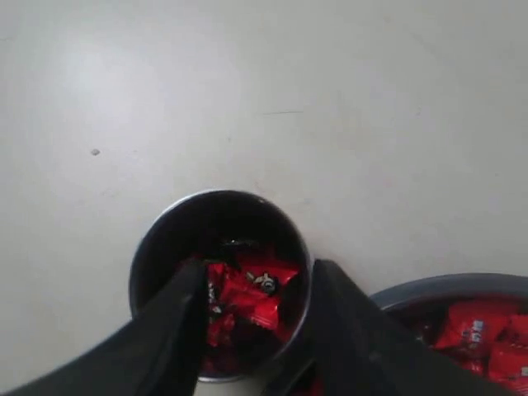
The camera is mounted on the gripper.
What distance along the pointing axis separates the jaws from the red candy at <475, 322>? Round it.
approx. 4 cm
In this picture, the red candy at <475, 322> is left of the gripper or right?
right
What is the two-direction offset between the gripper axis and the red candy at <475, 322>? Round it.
right: 9 cm, down: 5 cm
